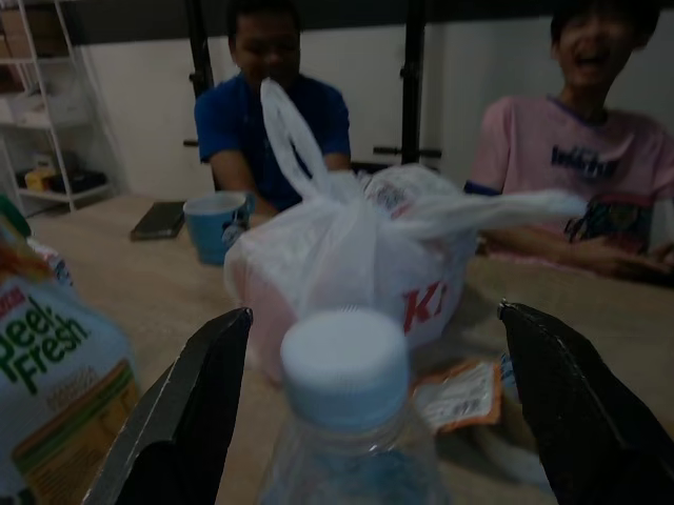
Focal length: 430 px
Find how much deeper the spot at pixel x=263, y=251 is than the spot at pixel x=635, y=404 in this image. Around 24.2 cm
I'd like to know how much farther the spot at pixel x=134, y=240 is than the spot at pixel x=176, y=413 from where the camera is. Around 57.5 cm
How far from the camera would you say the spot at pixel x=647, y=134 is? Around 85.8 cm
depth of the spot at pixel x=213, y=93 Around 97.0 cm
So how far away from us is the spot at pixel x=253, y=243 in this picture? Around 31.9 cm
